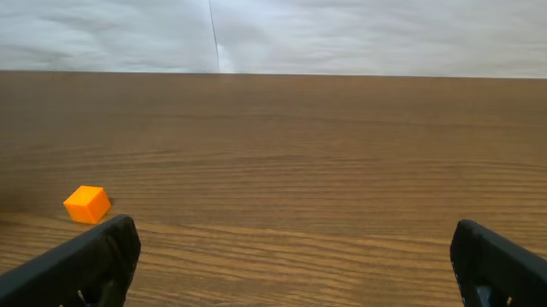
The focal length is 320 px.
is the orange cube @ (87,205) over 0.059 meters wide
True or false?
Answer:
False.
